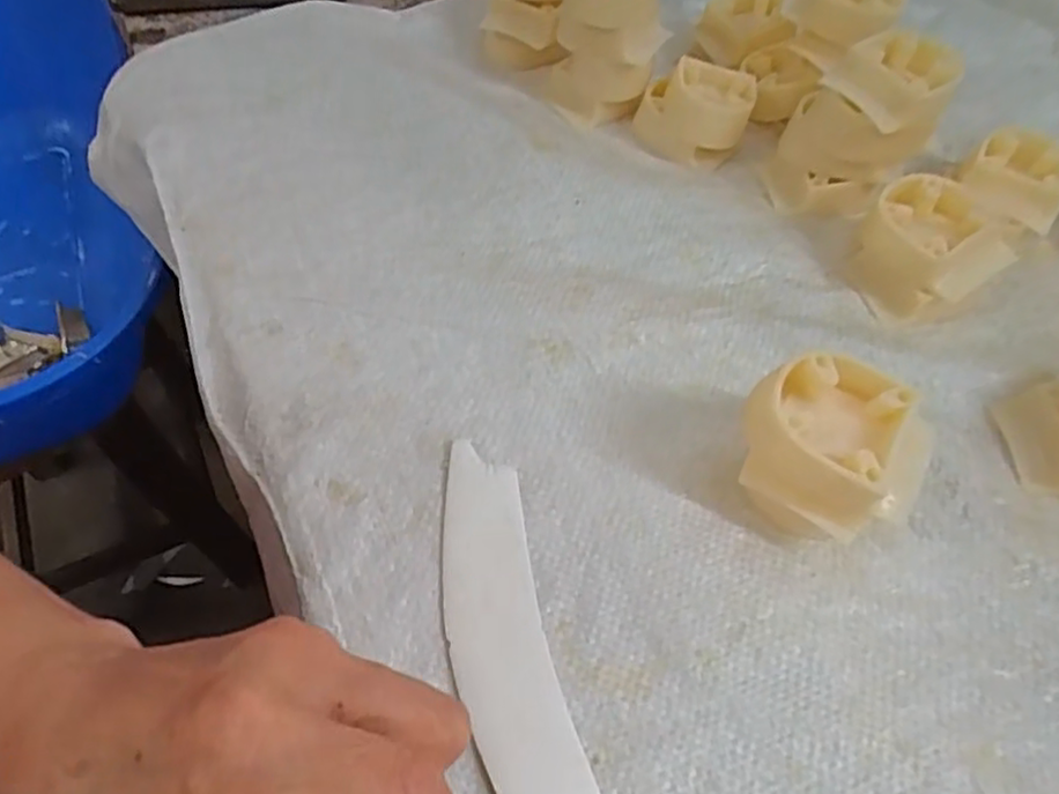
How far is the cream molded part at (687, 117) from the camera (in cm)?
42.9
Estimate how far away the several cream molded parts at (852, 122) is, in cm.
39.1
